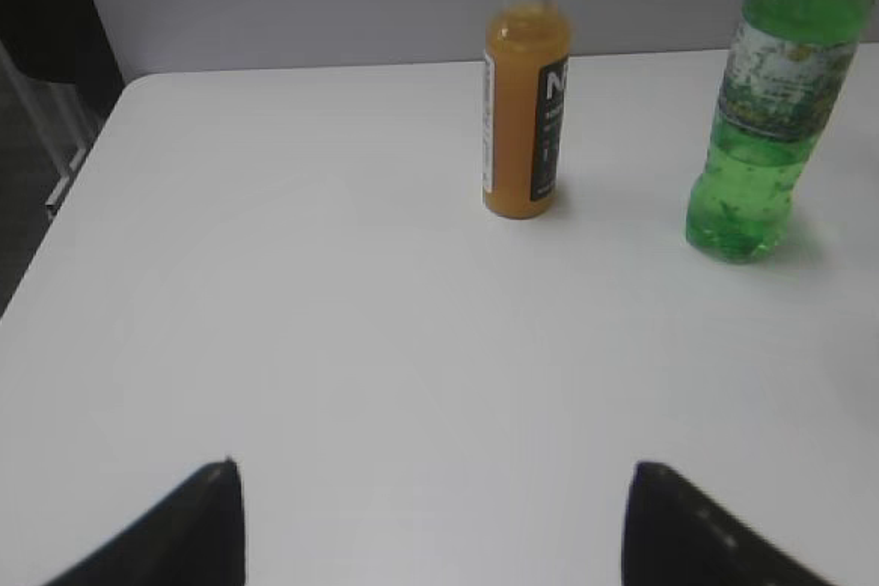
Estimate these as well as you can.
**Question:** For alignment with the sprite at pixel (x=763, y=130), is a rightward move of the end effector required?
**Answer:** Yes.

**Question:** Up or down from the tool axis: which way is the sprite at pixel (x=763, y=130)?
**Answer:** up

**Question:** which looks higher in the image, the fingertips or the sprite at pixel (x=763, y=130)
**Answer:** The sprite at pixel (x=763, y=130).

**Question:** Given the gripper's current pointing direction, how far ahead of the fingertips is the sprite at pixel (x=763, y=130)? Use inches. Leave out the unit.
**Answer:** 11.7

